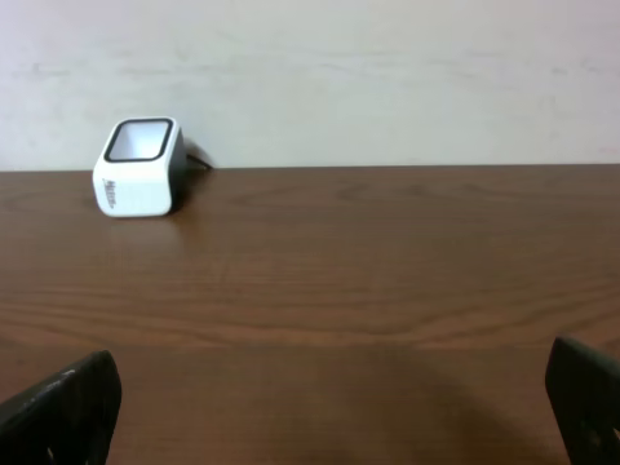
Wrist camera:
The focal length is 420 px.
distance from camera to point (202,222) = 48 centimetres
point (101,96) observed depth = 57 centimetres
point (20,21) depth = 53 centimetres
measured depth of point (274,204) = 51 centimetres
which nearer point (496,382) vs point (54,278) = point (496,382)
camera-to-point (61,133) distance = 61 centimetres
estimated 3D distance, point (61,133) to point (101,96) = 9 centimetres
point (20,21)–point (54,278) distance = 36 centimetres
